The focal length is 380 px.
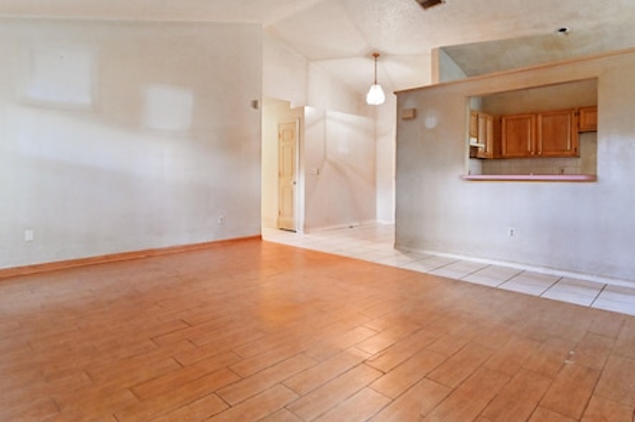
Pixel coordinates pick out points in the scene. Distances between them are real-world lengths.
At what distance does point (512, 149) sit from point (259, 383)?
647 cm

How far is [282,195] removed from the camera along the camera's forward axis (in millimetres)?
7490

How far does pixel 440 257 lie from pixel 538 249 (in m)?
1.04

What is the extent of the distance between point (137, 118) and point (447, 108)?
3.97 meters

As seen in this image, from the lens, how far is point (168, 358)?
2252 mm

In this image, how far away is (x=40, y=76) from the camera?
12.1 feet

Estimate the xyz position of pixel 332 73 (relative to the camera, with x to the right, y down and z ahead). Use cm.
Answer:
(27, -282, 776)

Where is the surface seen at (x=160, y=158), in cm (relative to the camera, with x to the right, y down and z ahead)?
(-210, -70, 482)

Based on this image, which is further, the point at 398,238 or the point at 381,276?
the point at 398,238

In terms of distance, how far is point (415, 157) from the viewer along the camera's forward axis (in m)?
5.44

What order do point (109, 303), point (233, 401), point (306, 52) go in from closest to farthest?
point (233, 401)
point (109, 303)
point (306, 52)

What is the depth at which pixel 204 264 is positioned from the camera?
449cm

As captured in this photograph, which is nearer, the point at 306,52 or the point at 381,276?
the point at 381,276

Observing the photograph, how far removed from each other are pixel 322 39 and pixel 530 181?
3.71m

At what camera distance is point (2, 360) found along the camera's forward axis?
2082 mm

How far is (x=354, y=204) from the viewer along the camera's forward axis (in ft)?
26.6

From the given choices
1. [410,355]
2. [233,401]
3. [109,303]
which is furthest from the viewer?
[109,303]

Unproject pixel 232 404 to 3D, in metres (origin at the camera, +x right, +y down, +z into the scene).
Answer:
(-0.41, 0.90, 1.85)

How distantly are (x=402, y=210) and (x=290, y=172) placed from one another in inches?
95.0

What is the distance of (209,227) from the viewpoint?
5489 millimetres

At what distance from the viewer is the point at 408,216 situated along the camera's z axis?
559 centimetres

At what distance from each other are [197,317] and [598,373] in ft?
8.05

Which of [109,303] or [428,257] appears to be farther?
[428,257]
